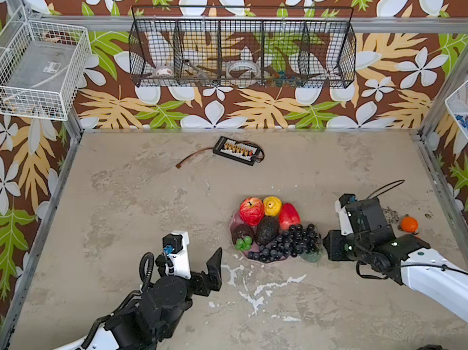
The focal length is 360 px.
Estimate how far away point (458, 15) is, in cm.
94.2
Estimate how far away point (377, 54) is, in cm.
103.9
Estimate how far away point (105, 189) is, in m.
1.081
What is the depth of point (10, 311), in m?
0.903
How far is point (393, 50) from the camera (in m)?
1.027
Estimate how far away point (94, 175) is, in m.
1.107
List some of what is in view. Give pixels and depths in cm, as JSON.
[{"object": "black grape bunch", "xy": [275, 250], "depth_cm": 90.5}, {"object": "red apple", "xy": [251, 211], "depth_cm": 94.3}, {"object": "pink polka dot plate", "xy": [243, 252], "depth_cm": 92.6}, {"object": "black wire basket", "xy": [222, 47], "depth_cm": 98.5}, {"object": "white wire basket", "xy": [35, 68], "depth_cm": 86.9}]
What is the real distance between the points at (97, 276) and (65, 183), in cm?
34.6
